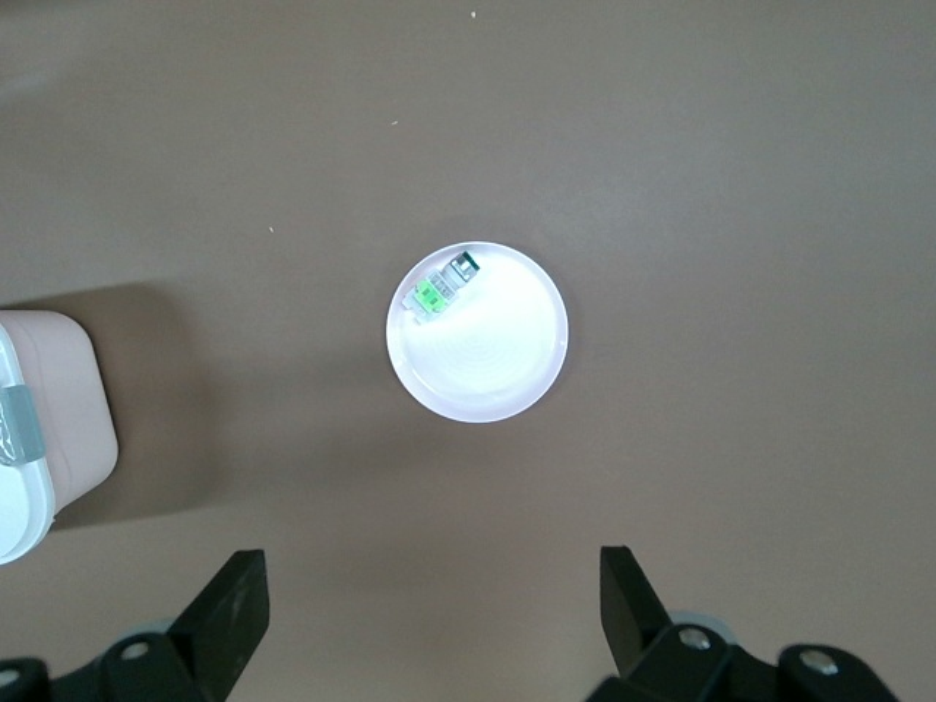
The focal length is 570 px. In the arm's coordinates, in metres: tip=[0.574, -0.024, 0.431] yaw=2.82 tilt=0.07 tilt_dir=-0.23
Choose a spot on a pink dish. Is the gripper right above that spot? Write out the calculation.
Pink dish: at (497, 373)
Where the gripper would land: (485, 360)
Offset right in the image: about 0.013 m
Offset up in the image: about -0.015 m
Image right, in the arm's axes = (cos(yaw), sin(yaw)) = (cos(2.82), sin(2.82)) = (-0.949, 0.316)
Image up, in the arm's axes = (-sin(yaw), cos(yaw)) = (-0.316, -0.949)
Move = offset right * image right + offset up * image up = 0.013 * (-0.949, 0.316) + (-0.015) * (-0.316, -0.949) = (-0.008, 0.018) m
New position = tip + move = (0.574, -0.024) + (-0.008, 0.018) = (0.566, -0.006) m
Length of the move = sqrt((-0.008)^2 + 0.018^2) = 0.01970 m
Lined up (within 0.02 m)? 0.01970 < 0.02, so yes
